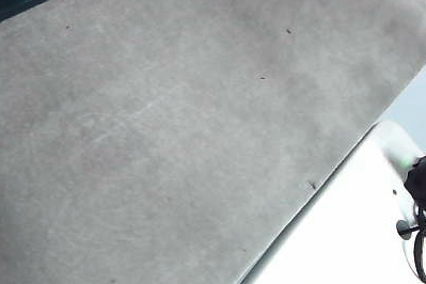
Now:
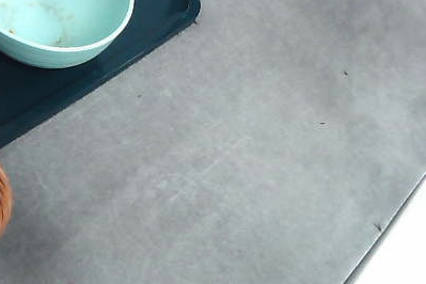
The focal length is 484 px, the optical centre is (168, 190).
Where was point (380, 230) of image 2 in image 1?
[315, 188]
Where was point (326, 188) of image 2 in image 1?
[263, 142]
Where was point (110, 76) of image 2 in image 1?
[35, 2]
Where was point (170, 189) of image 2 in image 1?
[97, 129]
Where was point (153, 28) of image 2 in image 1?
out of view
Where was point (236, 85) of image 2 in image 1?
[175, 30]
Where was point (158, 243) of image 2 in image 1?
[80, 184]
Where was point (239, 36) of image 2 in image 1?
out of view
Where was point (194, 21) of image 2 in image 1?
out of view
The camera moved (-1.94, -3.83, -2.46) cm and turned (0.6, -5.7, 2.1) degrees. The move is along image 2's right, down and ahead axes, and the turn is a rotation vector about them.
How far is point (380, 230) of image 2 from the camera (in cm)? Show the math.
Same point in image 1: (315, 188)
Lens distortion: small
With the camera's turn undone = (315, 188) rotated by (-0.6, 5.7, -2.1) degrees = (369, 187)
Shift in y = 187 - 230 = -43 px
Pixels from centre = 187 - 190 = -3 px
Depth = (focal length * move down - pixels from centre * move ahead) / shift = (484 * (-3.83) - (-3) * (-2.46)) / (-43) = (-1853.72 - 7.38) / (-43) = -1861.1 / (-43) = 43.3 cm
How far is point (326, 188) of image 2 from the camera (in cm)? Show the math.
Same point in image 1: (263, 142)
Lens distortion: small
With the camera's turn undone = (263, 142) rotated by (-0.6, 5.7, -2.1) degrees = (312, 142)
Shift in y = 142 - 188 = -46 px
Pixels from centre = 142 - 190 = -48 px
Depth = (focal length * move down - pixels from centre * move ahead) / shift = (484 * (-3.83) - (-48) * (-2.46)) / (-46) = (-1853.72 - 118.08) / (-46) = -1971.8 / (-46) = 42.9 cm
